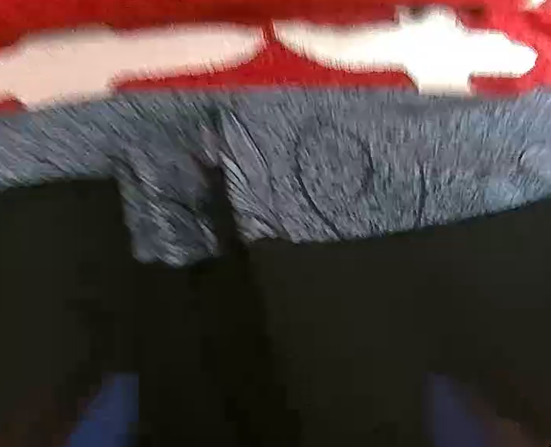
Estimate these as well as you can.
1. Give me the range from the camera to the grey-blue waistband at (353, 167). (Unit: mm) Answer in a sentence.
From where the picture was taken, the grey-blue waistband at (353, 167) is about 170 mm away.
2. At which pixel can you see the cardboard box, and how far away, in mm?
I can't see the cardboard box here.
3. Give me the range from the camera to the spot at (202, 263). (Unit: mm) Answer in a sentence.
The picture puts the spot at (202, 263) at a depth of 152 mm.
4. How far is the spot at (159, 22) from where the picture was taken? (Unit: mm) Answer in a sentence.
In camera coordinates, the spot at (159, 22) has a depth of 198 mm.
